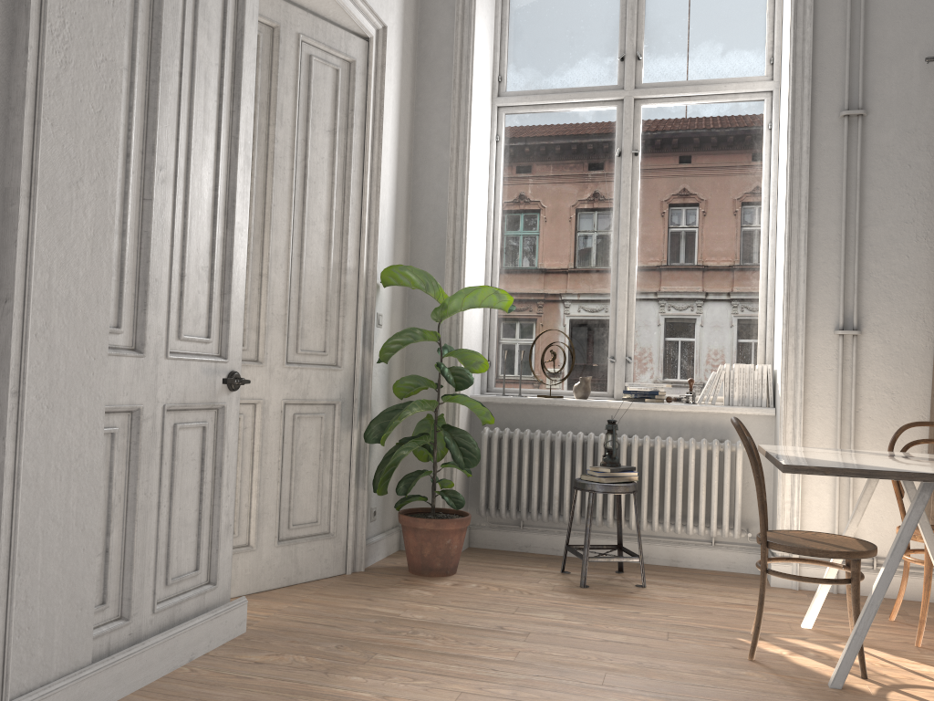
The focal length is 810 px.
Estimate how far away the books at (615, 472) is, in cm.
434.9
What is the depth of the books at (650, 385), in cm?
485.8
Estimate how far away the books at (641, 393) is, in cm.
485.5
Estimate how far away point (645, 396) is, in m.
4.845
